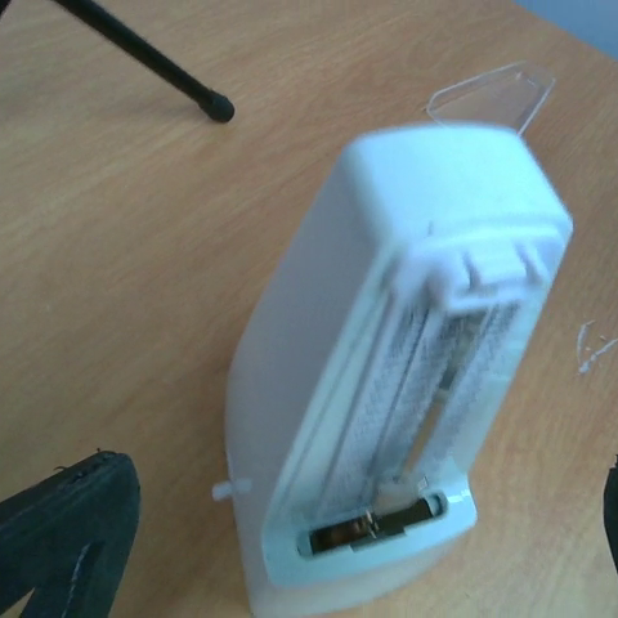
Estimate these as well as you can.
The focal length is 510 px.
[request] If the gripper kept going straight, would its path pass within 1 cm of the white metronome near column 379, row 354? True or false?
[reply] false
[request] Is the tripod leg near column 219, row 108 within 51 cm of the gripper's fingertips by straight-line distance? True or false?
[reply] true
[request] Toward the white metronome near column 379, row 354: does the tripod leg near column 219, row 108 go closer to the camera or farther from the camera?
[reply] closer
